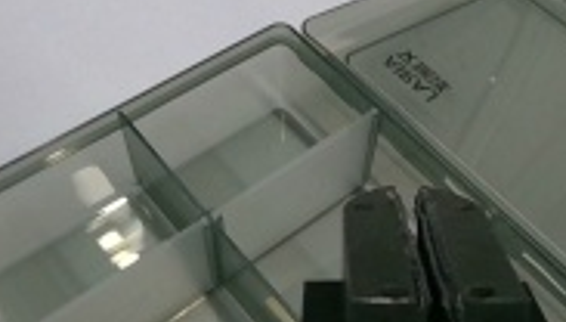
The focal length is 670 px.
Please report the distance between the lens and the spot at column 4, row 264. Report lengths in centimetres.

21.9 centimetres

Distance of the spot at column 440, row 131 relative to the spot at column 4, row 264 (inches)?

6.1 inches

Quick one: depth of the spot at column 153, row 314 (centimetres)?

20.1 centimetres

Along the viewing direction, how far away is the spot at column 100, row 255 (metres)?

0.224 metres

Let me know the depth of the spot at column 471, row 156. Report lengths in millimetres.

245 millimetres

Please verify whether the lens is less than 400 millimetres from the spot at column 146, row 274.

yes

